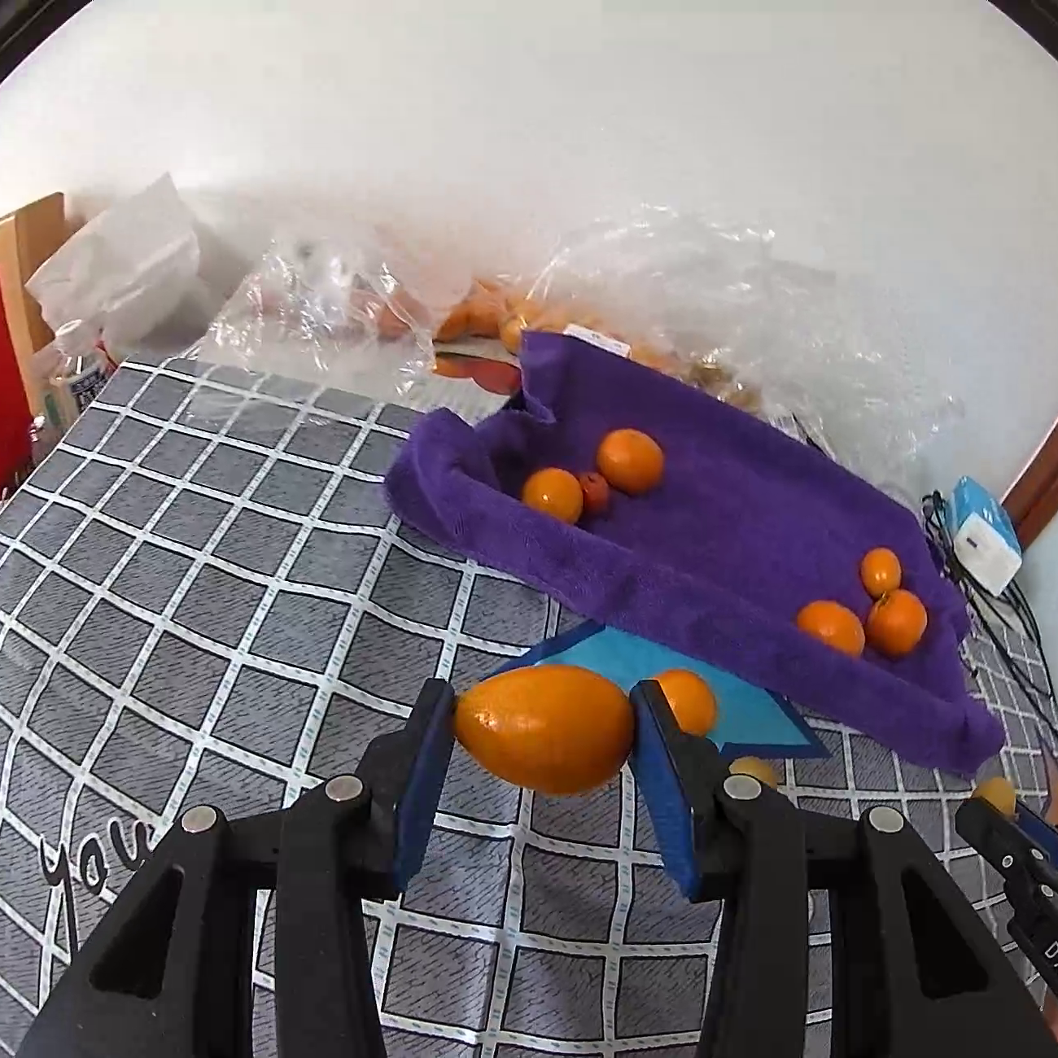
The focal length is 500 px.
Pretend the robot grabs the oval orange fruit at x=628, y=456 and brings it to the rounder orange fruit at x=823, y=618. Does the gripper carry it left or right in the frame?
right
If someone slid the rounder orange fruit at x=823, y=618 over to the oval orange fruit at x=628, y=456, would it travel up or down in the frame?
up
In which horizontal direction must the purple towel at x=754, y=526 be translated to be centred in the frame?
left
